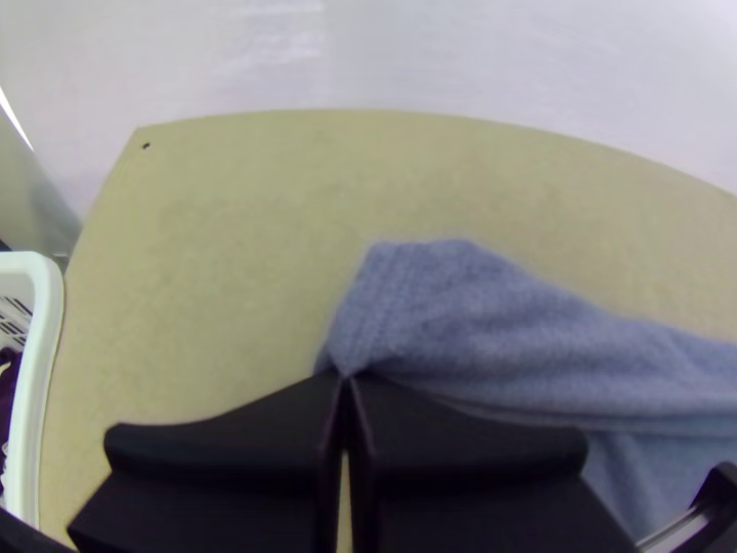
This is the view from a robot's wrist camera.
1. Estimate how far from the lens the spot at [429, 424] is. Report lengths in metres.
Roughly 0.055 metres from the viewpoint.
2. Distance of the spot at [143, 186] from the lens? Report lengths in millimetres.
Roughly 194 millimetres from the viewpoint.
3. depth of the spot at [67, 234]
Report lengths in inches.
Roughly 23.7 inches from the viewpoint.
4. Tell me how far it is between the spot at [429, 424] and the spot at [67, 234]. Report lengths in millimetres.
It comes to 910 millimetres.
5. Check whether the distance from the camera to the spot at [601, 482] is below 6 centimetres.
no
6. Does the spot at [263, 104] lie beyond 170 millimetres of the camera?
yes
